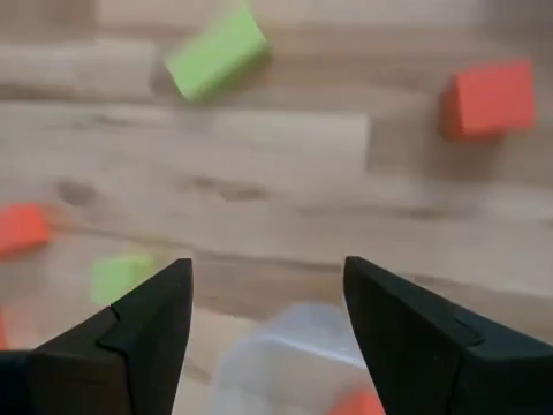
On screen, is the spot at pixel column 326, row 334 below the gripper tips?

Yes

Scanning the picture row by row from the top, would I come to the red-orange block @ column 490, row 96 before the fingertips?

Yes

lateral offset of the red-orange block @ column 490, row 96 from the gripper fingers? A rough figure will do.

Right: 4 inches

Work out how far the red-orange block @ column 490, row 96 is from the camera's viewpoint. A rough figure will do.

7 inches

